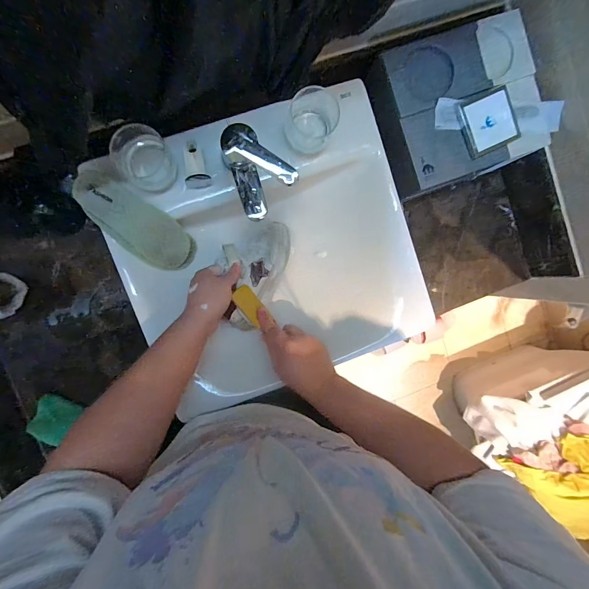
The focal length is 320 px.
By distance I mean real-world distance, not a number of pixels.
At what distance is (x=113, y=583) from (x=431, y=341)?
142.3 cm

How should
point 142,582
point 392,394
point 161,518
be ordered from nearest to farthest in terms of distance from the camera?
point 142,582 < point 161,518 < point 392,394

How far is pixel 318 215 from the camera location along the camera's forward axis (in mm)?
581

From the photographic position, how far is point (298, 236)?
0.597 metres

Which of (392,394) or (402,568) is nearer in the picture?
(402,568)

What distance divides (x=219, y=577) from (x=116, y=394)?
235 millimetres

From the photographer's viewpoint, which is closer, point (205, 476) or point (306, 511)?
point (306, 511)

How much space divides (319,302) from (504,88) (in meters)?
0.466

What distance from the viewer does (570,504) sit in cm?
88.7

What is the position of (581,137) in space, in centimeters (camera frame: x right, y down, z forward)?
(48.5, -26.5, 54.3)

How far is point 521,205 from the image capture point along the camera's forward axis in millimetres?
678

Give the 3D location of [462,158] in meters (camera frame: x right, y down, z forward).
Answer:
(0.289, -0.233, 0.550)

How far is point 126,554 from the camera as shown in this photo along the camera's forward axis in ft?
0.662

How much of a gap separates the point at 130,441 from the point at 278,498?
183mm

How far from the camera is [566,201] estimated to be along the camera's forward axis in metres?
0.603

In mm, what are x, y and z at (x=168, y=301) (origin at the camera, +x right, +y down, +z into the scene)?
(-208, 12, 530)

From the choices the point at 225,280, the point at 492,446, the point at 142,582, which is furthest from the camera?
the point at 492,446

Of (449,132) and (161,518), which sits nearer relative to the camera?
(161,518)

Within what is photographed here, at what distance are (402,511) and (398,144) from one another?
51.9 centimetres

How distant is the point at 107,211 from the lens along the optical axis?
471 mm

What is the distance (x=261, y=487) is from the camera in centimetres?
24.3

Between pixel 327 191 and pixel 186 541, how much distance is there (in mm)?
508

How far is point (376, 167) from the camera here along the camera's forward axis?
0.528 m
